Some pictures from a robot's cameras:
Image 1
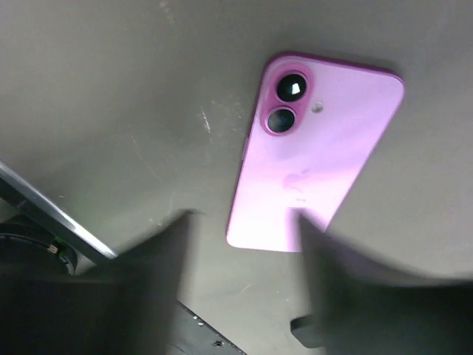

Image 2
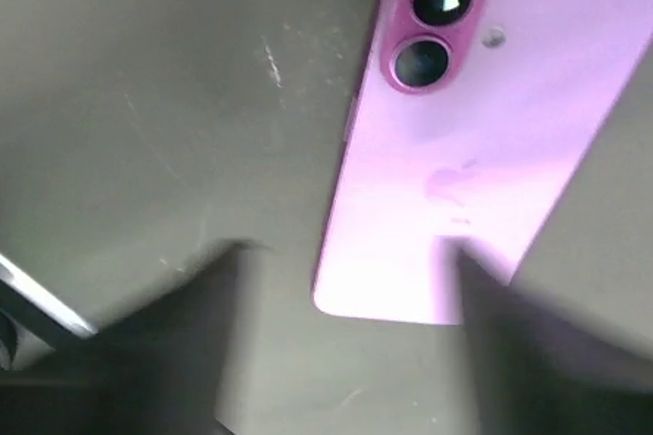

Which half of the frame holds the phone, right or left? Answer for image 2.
Right
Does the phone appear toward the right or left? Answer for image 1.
Right
